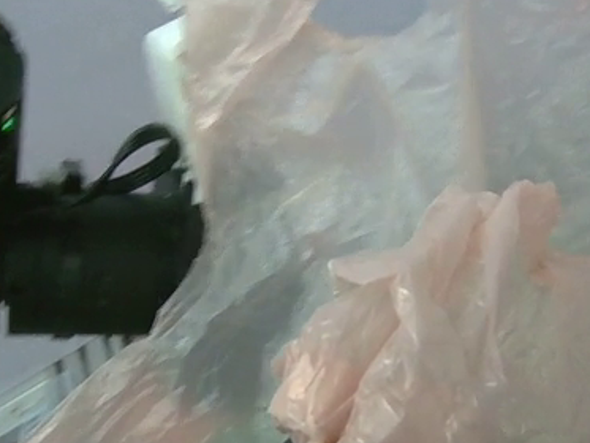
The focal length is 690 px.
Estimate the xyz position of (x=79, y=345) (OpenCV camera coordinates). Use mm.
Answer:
(-241, 143, 808)

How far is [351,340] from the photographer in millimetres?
88

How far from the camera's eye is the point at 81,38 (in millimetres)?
643

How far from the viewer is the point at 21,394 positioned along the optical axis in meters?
0.792

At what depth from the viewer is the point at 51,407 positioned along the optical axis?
0.756m

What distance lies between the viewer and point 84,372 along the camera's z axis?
776 millimetres

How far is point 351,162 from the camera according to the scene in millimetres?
181

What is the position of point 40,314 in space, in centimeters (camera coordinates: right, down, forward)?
(-8.6, 3.2, 24.6)

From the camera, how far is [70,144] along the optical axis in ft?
2.249

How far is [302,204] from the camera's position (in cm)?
18.3

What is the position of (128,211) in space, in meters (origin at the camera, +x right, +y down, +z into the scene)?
(-0.057, -0.003, 0.254)

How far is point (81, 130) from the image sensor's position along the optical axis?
683 millimetres
